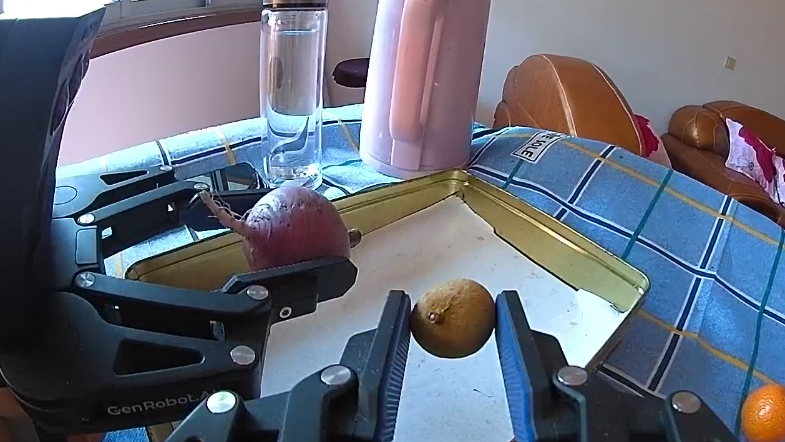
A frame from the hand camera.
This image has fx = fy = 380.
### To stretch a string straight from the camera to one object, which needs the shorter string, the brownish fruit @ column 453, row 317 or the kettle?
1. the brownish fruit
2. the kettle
1. the brownish fruit

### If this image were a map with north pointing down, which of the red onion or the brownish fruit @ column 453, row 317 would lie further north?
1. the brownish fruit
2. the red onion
1. the brownish fruit

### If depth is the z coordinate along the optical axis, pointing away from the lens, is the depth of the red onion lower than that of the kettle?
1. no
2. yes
2. yes

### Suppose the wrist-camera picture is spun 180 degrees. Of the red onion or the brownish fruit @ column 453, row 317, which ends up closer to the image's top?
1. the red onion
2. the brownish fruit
2. the brownish fruit

